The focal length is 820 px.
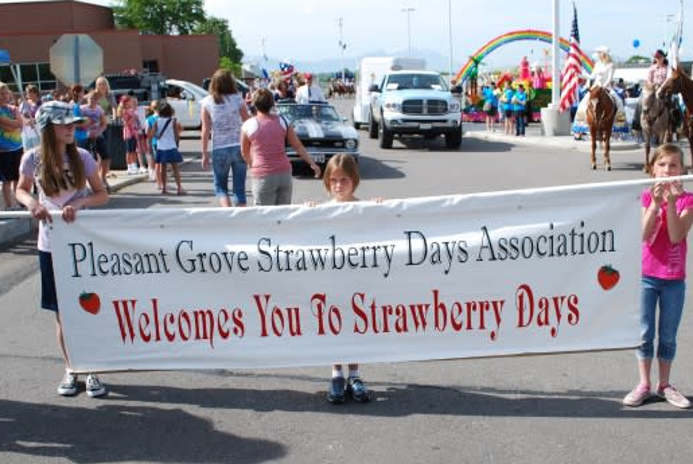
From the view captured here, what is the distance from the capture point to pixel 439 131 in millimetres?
23876

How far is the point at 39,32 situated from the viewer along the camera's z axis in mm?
61432

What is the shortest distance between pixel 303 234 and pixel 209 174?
14030mm

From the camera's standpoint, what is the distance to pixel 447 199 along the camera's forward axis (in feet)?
16.0

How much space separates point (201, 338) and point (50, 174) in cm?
140

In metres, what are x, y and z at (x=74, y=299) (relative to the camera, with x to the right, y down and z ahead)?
(-1.68, 0.41, 5.10)

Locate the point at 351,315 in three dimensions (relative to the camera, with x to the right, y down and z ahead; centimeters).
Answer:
(3, 51, 501)

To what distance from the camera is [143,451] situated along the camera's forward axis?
4.48 metres

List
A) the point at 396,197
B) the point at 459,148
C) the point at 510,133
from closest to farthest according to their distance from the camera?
1. the point at 396,197
2. the point at 459,148
3. the point at 510,133

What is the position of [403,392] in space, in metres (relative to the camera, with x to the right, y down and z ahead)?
(0.36, 1.03, 5.27)

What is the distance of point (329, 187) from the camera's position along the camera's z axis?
17.2 feet

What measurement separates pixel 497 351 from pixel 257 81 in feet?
144

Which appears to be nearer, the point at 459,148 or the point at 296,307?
the point at 296,307

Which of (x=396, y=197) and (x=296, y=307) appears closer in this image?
(x=296, y=307)

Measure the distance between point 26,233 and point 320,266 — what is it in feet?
25.1

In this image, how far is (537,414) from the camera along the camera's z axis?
4.82m

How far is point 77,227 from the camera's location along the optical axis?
16.6 ft

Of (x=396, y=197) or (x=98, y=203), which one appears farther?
(x=396, y=197)

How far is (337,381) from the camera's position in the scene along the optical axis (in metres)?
5.09

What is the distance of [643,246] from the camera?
16.0 ft

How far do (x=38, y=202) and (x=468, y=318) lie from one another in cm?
274

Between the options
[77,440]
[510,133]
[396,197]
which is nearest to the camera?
[77,440]

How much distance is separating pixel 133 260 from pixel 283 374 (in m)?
1.34
